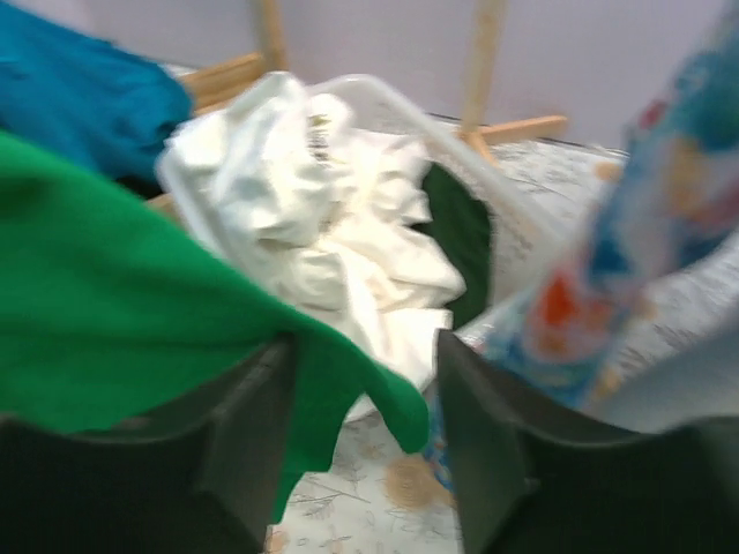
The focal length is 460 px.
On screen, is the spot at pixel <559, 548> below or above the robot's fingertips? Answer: In the camera image, the spot at pixel <559, 548> is below the robot's fingertips.
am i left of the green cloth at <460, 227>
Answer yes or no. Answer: yes
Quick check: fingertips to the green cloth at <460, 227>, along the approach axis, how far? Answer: 0.229 meters along the approach axis.
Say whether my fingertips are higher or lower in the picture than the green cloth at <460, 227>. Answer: The fingertips are lower in the picture.
